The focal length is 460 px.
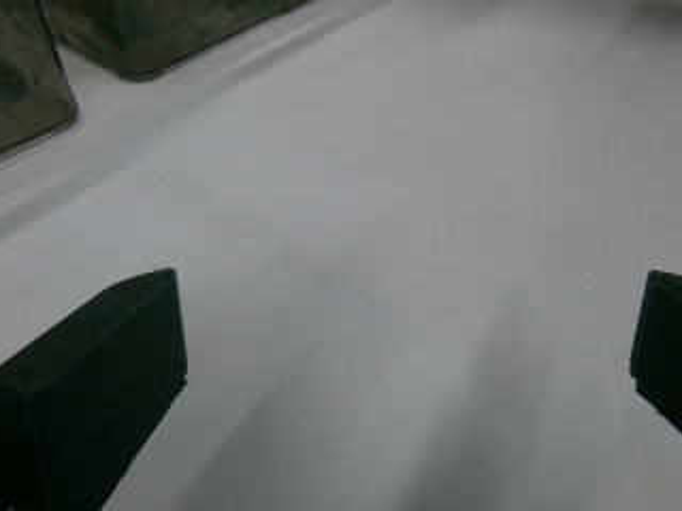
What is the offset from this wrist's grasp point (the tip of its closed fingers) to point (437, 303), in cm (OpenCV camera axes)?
(1.5, 0.8, 3.4)

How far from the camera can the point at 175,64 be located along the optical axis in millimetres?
213

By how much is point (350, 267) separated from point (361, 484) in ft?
0.216

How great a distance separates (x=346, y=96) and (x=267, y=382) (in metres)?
0.141

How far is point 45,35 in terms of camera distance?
0.159 m

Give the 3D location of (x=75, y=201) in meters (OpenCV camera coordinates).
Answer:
(-0.088, -0.018, 0.159)

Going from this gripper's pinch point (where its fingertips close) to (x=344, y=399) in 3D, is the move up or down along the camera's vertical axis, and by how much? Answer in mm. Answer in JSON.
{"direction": "down", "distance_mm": 31}

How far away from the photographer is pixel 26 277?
0.138m

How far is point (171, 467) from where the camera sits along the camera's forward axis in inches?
4.34

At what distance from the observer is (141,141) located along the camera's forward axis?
181 mm

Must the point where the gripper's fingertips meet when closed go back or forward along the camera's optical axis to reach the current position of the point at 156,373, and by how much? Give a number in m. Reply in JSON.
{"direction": "back", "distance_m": 0.037}

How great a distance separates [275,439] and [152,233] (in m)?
0.079

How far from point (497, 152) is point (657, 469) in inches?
5.22

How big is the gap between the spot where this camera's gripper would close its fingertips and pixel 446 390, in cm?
3.7

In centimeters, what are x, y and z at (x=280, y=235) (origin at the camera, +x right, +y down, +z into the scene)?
(-2.0, -0.7, 15.8)

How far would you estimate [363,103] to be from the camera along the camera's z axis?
8.37 inches

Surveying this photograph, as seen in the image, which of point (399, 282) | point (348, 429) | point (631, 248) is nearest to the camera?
point (348, 429)

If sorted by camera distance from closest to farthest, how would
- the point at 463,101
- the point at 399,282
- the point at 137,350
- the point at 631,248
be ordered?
the point at 137,350 < the point at 399,282 < the point at 631,248 < the point at 463,101

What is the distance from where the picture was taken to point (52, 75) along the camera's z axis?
0.167 metres

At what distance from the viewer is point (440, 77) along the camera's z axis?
0.235 m

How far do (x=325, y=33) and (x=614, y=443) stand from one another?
0.758 feet

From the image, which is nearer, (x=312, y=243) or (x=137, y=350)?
(x=137, y=350)

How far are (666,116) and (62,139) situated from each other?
0.939 ft

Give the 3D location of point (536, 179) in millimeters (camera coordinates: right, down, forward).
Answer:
(83, -32, 191)

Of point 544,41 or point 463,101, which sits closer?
point 463,101

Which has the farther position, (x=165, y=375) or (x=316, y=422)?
(x=316, y=422)

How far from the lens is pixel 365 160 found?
187mm
